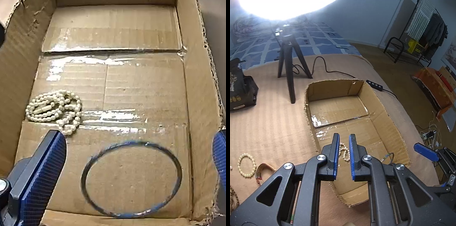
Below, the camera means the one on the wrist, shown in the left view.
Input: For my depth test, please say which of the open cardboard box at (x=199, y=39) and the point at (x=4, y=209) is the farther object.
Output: open cardboard box at (x=199, y=39)
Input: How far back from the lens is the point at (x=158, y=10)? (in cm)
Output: 28.7
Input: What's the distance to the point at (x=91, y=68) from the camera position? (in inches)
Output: 10.2
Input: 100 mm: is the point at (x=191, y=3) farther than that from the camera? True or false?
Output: True.
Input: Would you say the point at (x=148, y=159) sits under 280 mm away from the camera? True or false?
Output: True.
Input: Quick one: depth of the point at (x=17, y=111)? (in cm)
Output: 23.3
